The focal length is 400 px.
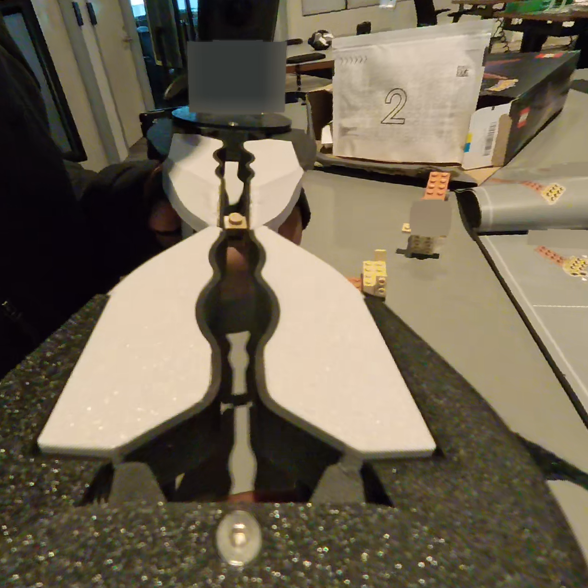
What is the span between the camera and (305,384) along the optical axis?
0.252 feet

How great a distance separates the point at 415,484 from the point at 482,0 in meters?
5.20

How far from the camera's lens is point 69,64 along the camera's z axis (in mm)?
2654

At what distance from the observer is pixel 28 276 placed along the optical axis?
0.24m

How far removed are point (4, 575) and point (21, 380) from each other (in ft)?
0.11

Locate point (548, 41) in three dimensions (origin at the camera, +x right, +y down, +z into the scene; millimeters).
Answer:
(2612, -2677, 4442)

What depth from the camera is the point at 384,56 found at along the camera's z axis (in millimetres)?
461

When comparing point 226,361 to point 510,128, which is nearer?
point 226,361

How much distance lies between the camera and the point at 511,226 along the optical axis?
1.132 feet

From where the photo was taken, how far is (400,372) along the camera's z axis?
0.08m

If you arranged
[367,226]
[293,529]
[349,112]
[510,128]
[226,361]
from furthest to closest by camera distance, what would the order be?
[349,112], [510,128], [367,226], [226,361], [293,529]

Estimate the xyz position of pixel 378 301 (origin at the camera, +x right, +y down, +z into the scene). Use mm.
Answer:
(19, 1, 100)

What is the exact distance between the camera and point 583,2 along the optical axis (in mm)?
3085

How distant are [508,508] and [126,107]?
4.25 metres

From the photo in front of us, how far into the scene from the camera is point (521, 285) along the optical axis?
0.978 ft

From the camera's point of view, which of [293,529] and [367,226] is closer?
[293,529]

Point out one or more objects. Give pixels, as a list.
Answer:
- tan brick (235, 222)

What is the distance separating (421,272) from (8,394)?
29.8cm
